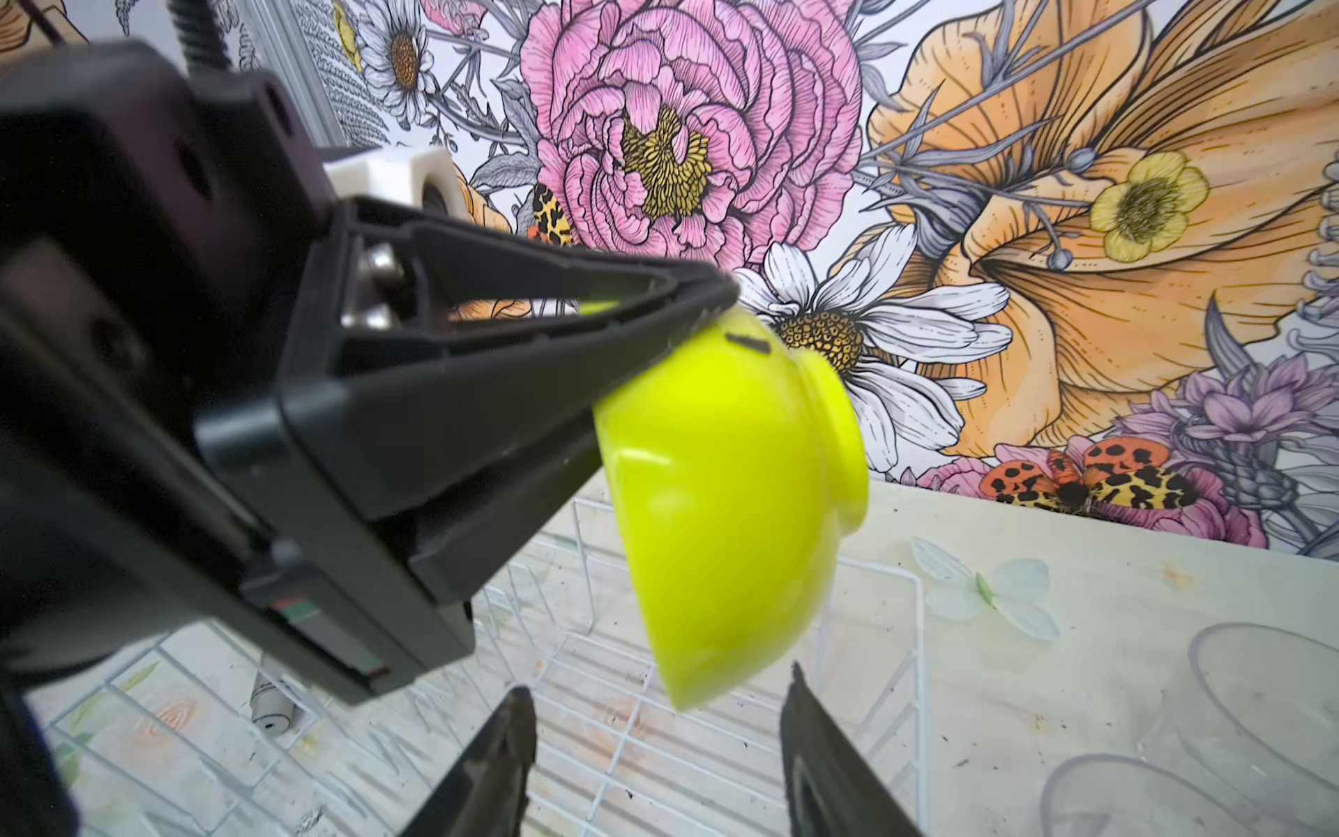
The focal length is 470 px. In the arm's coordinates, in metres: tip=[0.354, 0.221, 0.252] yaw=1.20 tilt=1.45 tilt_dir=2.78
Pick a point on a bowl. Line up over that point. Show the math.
Bowl: pixel (724, 522)
Spot straight below the gripper: (650, 712)
Offset right in the image ≈ 0.018 m
Offset up in the image ≈ 0.011 m
Image right, in the arm's axes = (cos(yaw), sin(yaw)) = (cos(1.20), sin(1.20)) = (0.362, 0.932)
Image up, in the arm's axes = (-sin(yaw), cos(yaw)) = (-0.932, 0.362)
Move = offset right × image right + offset up × image up = 0.018 × (0.362, 0.932) + 0.011 × (-0.932, 0.362) = (-0.004, 0.021) m
New position = tip + move = (0.354, 0.221) + (-0.004, 0.021) = (0.350, 0.242) m
Length of the move = √((-0.004)² + 0.021²) = 0.021 m
Lined up already (within 0.02 m)? 0.021 ≥ 0.02, so no
